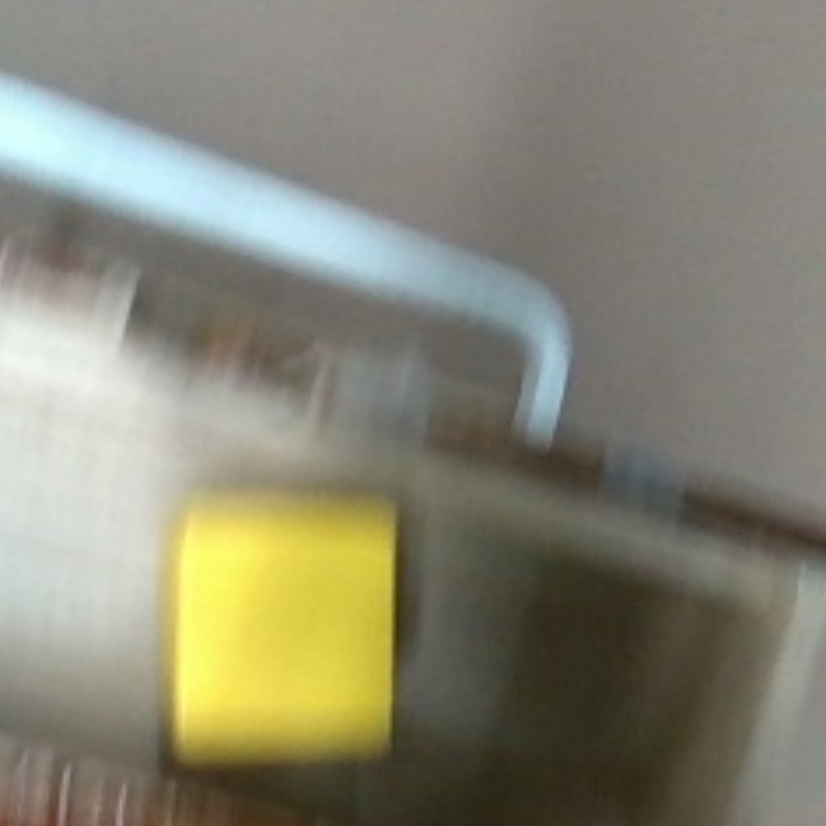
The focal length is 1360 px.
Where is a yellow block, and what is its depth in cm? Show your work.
Location: (281, 579)
Edges: (169, 628), (393, 628)
Size in pixels = 393 - 169 = 224 px
True size: about 5.2 cm
Distance from the camera = focal length * true size / size in pixels = 1360 * 5.2 / 224 = 31.6 cm
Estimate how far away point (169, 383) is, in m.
0.321
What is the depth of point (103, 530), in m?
0.331
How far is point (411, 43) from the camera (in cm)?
46.4
